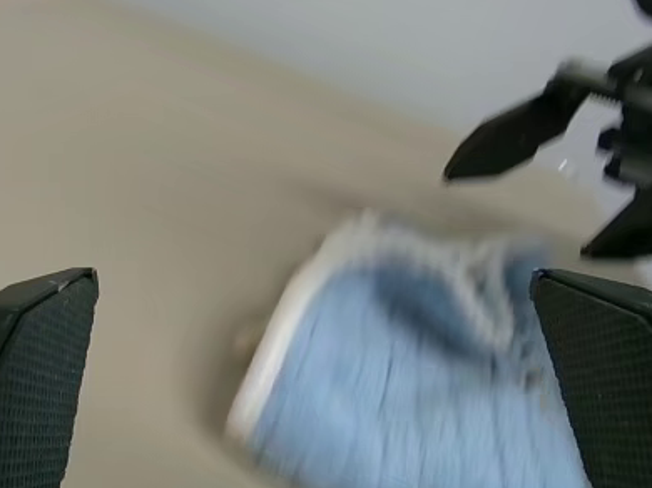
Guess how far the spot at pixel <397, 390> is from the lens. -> roughly 21.8cm
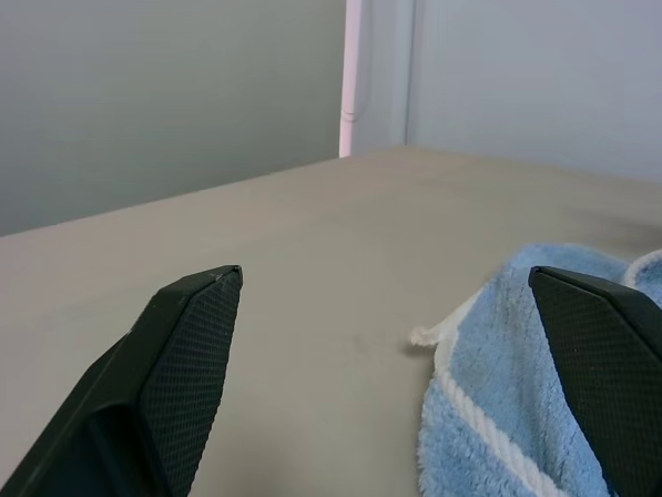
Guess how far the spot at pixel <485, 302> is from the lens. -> roughly 24.2cm
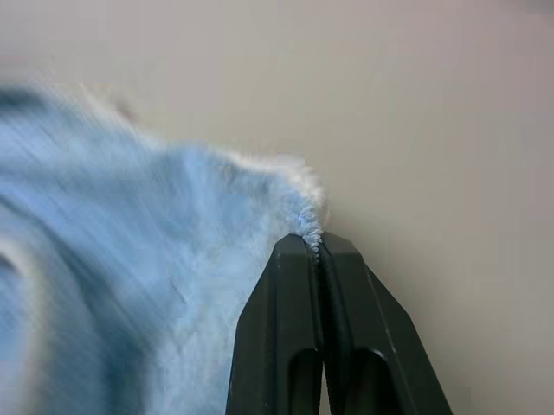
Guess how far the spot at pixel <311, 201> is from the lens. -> roughly 9.5cm
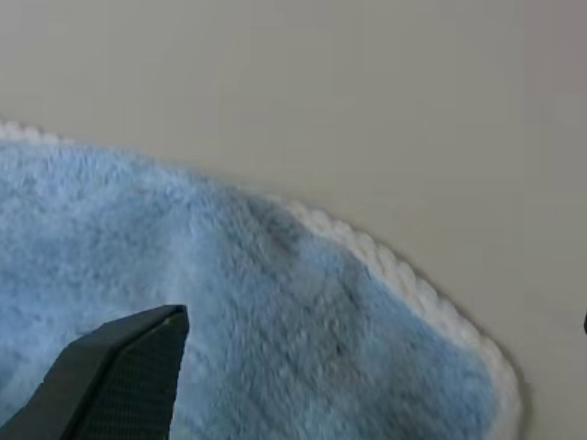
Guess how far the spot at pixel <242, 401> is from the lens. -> roughly 13.2cm
